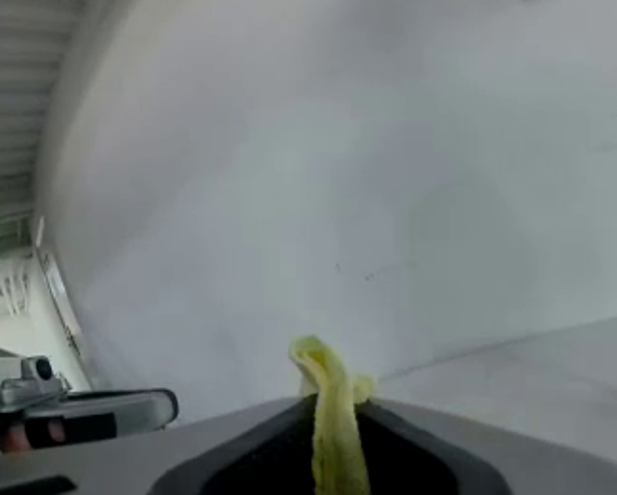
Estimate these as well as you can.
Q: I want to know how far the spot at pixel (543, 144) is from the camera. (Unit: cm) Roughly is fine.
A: 34
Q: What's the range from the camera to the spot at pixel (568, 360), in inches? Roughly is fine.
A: 12
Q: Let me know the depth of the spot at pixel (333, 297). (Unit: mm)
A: 610
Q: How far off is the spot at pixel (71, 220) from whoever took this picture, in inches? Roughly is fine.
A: 62
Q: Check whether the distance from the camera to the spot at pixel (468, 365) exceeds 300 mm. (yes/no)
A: yes
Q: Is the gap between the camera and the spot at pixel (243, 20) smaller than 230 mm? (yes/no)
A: no
